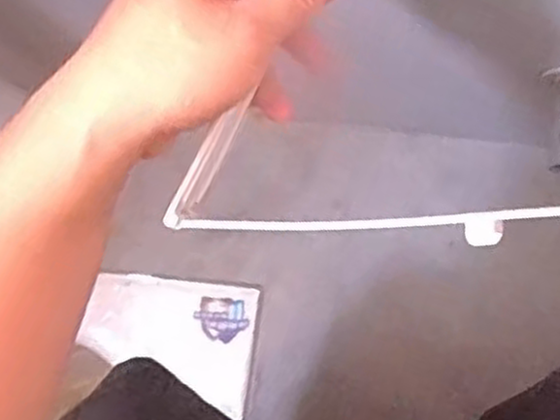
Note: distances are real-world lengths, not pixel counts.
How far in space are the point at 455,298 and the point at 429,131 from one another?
0.19m

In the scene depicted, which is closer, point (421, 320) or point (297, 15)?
point (297, 15)

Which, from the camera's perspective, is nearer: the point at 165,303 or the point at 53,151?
the point at 53,151

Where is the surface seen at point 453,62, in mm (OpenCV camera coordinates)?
(181, -155, 756)

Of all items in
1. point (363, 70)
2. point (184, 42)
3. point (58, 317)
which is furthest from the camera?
point (363, 70)

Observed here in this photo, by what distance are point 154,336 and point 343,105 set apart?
312 mm

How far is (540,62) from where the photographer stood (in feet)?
2.40

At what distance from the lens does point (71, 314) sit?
31.6 cm

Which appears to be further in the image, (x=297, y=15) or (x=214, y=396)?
(x=214, y=396)

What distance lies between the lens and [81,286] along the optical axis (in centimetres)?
31.4

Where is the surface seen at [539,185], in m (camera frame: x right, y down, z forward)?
(0.278, -0.025, 0.768)

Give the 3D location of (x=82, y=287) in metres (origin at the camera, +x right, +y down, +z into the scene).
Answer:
(-0.074, 0.029, 0.314)

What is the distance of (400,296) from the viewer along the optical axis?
0.82 meters

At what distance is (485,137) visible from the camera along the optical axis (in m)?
0.78

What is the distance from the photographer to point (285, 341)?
81.2cm

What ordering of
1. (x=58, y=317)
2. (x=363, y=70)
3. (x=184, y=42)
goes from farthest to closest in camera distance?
(x=363, y=70)
(x=58, y=317)
(x=184, y=42)

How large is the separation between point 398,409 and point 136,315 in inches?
11.86

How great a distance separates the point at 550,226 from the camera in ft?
2.56

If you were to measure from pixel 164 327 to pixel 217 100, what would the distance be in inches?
22.65

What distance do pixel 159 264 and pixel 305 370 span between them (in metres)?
0.20

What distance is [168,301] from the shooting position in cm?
83.9

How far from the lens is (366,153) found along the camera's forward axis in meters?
0.80
